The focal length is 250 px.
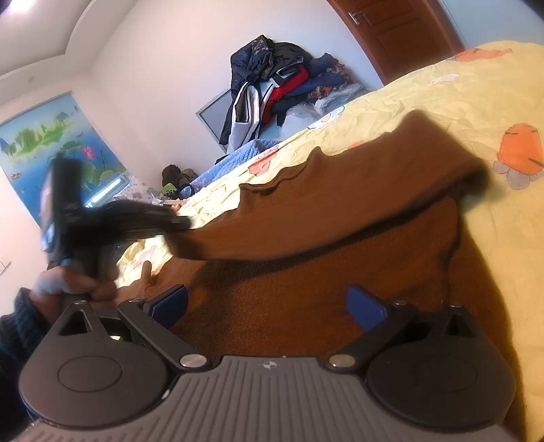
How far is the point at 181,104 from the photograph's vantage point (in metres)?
2.46

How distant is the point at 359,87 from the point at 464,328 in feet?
7.23

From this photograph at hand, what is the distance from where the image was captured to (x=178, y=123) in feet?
8.54

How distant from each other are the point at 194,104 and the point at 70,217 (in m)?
2.71

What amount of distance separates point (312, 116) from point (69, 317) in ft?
6.59

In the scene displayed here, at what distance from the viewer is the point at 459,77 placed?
0.29 meters

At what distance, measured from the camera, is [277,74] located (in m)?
1.68

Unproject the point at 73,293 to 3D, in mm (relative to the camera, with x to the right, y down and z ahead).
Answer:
(-168, 57, 163)

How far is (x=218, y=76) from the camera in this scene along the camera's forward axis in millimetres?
2219

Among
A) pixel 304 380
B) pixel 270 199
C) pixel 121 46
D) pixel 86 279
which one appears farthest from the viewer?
pixel 121 46

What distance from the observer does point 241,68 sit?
179.0 cm

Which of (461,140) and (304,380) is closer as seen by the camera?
(304,380)

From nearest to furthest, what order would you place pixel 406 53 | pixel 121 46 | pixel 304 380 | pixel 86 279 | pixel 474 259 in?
pixel 304 380 → pixel 474 259 → pixel 86 279 → pixel 406 53 → pixel 121 46

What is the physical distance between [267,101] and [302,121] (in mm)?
319

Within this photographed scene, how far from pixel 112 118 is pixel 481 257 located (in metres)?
3.41

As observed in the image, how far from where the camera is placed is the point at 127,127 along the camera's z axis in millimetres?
2629

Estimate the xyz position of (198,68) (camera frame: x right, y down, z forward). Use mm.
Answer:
(-749, -1649, 2191)

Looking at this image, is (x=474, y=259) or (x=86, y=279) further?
(x=86, y=279)

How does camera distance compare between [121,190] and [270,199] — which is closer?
[270,199]

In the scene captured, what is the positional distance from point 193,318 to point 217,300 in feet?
0.10

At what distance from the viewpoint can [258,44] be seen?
1806 millimetres

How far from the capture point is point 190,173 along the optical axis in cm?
286.5

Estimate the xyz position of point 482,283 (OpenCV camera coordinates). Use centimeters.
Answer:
(11.5, 3.1, 9.8)
